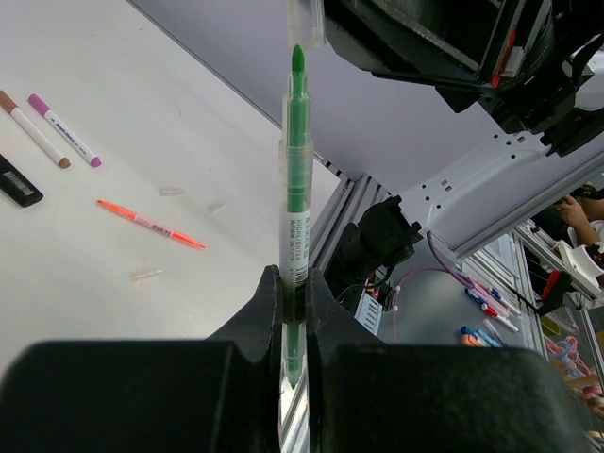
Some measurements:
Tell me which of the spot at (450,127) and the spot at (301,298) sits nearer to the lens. spot at (301,298)
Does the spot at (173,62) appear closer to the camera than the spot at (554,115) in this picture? no
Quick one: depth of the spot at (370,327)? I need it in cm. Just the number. 8.6
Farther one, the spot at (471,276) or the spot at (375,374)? spot at (471,276)
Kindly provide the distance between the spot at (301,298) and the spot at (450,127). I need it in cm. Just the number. 72.5
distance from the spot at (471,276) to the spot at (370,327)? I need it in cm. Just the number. 86.2
